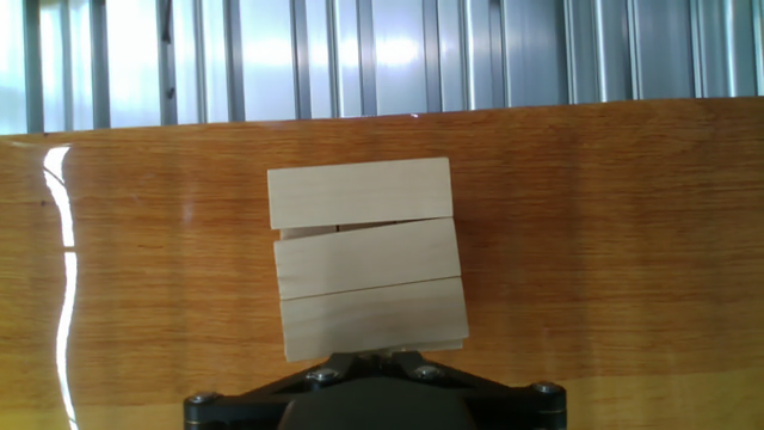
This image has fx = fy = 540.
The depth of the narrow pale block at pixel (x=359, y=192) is 22 cm.
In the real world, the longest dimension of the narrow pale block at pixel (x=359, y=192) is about 7 cm.
